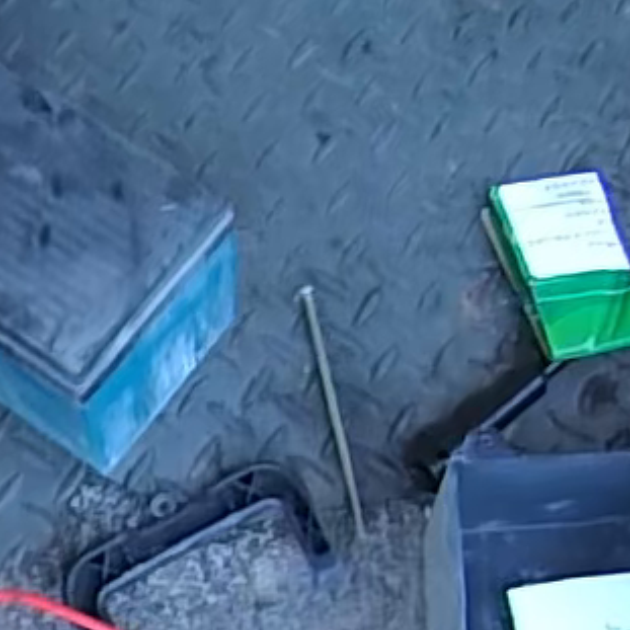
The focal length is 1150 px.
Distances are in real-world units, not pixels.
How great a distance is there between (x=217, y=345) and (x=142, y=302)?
10.9cm

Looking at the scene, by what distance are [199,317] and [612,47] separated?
272 mm

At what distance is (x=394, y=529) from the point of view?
499mm

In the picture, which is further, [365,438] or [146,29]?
[146,29]

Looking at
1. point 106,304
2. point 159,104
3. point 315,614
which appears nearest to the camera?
point 106,304

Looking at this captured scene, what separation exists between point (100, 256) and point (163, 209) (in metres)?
0.03

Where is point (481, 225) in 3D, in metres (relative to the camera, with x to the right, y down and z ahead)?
(0.079, -0.042, 0.564)

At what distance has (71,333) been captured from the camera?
422 mm

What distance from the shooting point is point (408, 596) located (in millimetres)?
485

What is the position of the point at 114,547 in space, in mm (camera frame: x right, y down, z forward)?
(-85, 99, 481)

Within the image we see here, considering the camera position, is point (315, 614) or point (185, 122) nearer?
point (315, 614)

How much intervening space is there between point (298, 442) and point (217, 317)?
67mm

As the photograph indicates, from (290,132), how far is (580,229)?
151 millimetres

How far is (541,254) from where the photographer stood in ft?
1.78

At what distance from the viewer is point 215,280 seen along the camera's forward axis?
0.48m

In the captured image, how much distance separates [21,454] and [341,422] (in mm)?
146

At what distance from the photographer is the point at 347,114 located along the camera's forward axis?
0.60 metres

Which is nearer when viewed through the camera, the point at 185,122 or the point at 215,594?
the point at 215,594

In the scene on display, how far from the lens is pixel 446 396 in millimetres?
527

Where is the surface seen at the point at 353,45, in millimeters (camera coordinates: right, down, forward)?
(19, -140, 613)

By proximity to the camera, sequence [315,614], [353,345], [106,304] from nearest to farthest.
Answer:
[106,304] → [315,614] → [353,345]

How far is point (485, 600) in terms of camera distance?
0.48 meters

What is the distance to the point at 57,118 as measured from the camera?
468 mm
